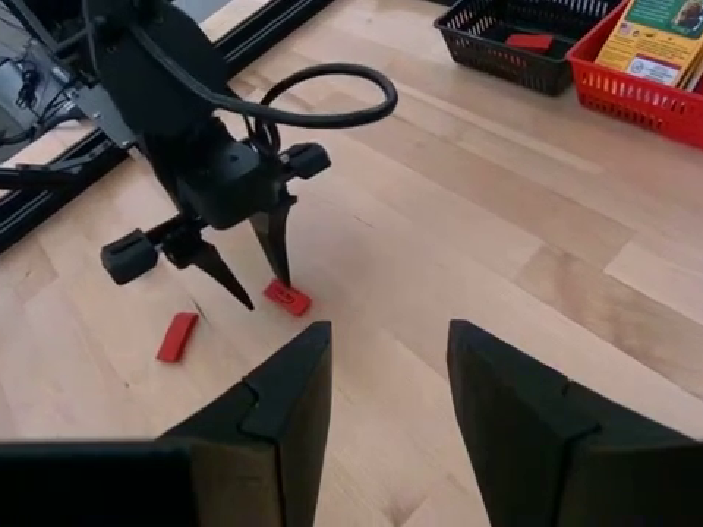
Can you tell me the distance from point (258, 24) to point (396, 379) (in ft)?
1.897

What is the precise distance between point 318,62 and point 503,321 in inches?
17.25

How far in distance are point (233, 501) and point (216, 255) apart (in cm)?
32.7

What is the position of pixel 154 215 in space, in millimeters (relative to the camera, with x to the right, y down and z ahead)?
(-223, -54, 538)

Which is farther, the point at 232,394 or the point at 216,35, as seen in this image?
the point at 216,35

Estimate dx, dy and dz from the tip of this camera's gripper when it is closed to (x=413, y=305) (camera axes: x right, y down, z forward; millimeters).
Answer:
(40, 16, 277)

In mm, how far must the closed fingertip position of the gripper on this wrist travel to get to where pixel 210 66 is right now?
211

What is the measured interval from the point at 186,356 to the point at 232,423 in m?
0.385

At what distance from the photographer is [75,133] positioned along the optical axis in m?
0.675

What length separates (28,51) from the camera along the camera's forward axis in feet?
8.888

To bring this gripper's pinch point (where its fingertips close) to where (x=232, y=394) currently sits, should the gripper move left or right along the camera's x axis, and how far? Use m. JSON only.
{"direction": "left", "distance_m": 0.028}

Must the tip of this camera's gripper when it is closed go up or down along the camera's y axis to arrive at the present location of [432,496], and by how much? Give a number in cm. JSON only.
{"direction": "down", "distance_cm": 13.2}

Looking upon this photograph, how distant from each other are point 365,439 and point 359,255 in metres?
0.161

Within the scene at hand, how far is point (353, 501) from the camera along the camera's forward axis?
316 mm

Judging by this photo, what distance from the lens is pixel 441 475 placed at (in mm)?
311

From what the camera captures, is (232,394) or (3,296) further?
(3,296)

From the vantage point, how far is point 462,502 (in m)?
0.299

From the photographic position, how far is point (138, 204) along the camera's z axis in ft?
1.828

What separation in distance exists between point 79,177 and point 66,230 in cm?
7.5

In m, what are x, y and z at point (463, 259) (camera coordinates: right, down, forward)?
(0.094, -0.003, 0.398)

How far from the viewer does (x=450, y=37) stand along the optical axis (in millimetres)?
513

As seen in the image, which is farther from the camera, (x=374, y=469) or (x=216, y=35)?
(x=216, y=35)

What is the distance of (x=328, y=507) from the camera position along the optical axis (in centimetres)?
31.8

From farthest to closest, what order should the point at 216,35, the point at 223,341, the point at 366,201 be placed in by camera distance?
the point at 216,35 → the point at 366,201 → the point at 223,341

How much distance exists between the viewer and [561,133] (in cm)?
44.6

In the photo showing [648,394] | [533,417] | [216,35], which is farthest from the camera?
[216,35]

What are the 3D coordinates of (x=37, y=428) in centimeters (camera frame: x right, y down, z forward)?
(-27.8, 14.6, 41.8)
